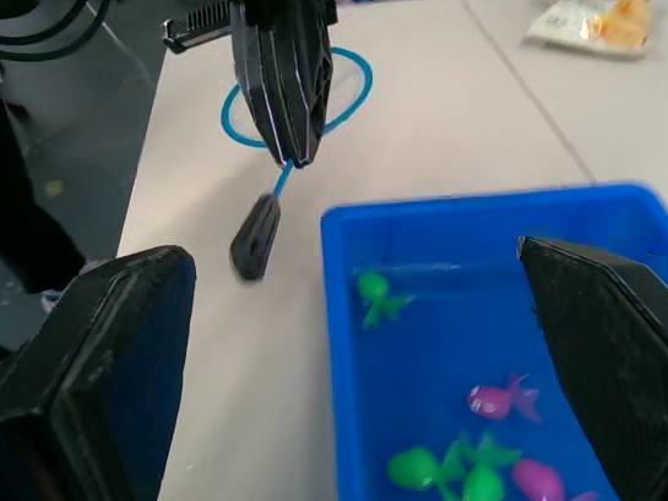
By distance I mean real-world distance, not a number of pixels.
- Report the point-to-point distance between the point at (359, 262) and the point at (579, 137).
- 29.5 cm or so.
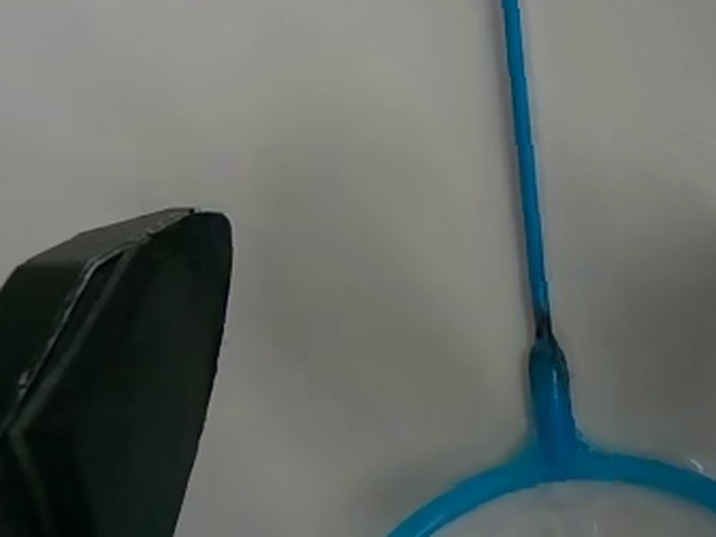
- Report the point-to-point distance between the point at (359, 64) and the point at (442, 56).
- 1.1 cm or so.
